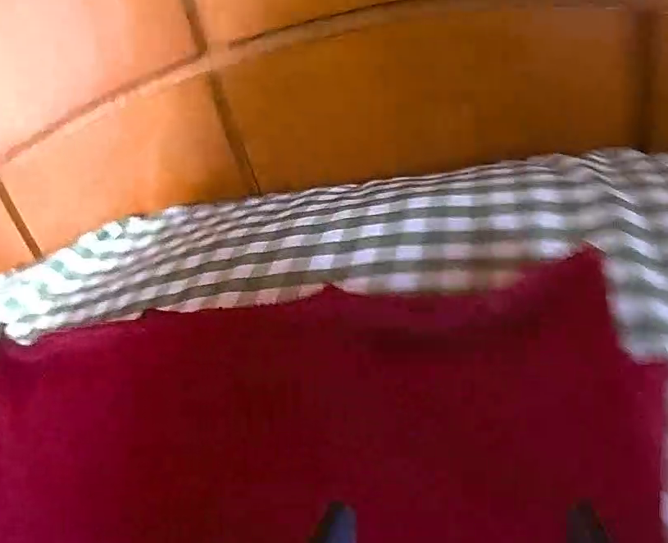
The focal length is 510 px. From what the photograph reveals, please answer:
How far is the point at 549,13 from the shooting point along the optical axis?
0.36 m

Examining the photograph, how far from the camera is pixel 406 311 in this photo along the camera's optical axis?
249 millimetres

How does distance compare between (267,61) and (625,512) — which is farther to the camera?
(267,61)

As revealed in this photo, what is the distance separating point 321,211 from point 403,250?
0.343ft

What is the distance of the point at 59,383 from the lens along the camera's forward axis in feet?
0.95

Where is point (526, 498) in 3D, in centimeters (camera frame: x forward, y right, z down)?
(15.6, 6.6, 7.9)

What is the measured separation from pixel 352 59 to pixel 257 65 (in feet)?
0.30

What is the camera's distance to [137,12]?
44.1cm

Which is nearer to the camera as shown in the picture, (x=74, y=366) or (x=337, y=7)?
(x=74, y=366)

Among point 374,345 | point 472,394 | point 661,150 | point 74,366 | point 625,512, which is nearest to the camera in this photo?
point 625,512

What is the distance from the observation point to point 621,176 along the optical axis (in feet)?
1.07

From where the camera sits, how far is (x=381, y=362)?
22.5 centimetres

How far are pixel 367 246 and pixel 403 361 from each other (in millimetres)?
122

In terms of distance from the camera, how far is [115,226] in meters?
0.56

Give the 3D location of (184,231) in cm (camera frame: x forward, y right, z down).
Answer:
(47.8, -14.4, -4.3)

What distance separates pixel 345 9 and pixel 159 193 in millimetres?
294

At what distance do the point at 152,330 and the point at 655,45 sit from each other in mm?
442

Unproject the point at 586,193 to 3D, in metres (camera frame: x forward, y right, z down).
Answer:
(0.312, 0.165, -0.059)

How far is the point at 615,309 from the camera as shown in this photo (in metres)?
0.23

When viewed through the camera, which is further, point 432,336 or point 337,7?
point 337,7

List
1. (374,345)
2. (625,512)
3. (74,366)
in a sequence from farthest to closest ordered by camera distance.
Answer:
(74,366) → (374,345) → (625,512)

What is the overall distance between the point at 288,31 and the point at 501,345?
1.170ft

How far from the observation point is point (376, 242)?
33.1cm
